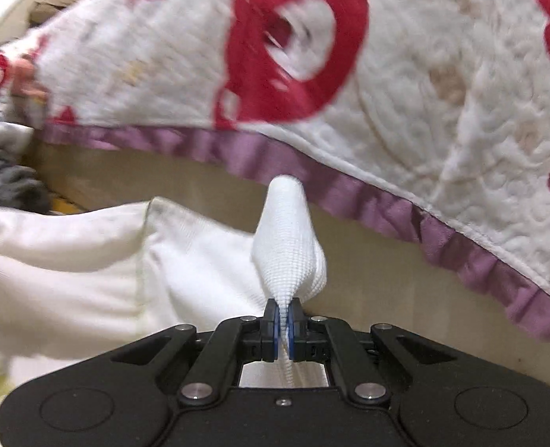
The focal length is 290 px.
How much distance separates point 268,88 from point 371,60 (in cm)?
11.2

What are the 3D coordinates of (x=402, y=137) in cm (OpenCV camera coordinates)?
(12.7, -8.8, 26.8)

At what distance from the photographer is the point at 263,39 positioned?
27.4 centimetres

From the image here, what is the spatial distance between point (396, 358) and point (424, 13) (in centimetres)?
32.3

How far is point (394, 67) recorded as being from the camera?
250 millimetres

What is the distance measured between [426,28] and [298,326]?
0.306 meters

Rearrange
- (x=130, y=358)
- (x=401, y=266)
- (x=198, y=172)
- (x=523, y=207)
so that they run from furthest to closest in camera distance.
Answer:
(x=198, y=172)
(x=401, y=266)
(x=523, y=207)
(x=130, y=358)

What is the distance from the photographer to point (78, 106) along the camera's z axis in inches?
19.18

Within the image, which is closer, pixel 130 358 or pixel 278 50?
pixel 130 358

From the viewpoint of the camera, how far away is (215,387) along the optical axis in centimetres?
5.6

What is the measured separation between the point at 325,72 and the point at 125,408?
0.316 meters

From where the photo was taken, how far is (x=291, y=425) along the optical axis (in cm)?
4.6

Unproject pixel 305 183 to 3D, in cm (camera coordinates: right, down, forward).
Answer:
(3.1, -4.1, 30.0)

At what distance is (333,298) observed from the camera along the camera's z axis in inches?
14.78

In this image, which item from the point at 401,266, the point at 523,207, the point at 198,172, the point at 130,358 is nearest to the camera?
the point at 130,358

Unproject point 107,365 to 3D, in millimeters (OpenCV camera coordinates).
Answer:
(-43, 35, 59)

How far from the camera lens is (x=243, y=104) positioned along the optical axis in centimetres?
30.9

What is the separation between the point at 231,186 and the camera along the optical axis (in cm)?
38.9

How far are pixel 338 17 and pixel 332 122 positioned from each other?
124 mm

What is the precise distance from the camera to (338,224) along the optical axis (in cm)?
33.7

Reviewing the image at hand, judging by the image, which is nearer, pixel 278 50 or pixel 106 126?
pixel 278 50

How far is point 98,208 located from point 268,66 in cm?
50.3

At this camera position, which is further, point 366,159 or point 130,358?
point 366,159
